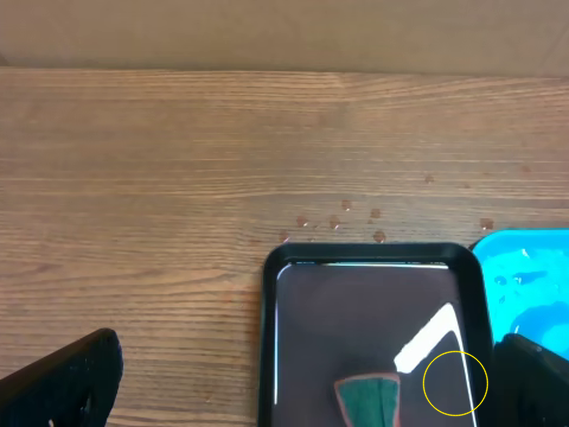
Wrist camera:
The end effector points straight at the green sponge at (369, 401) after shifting 0.049 m to the right and 0.191 m down.
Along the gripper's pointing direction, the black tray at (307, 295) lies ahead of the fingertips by 0.219 m.
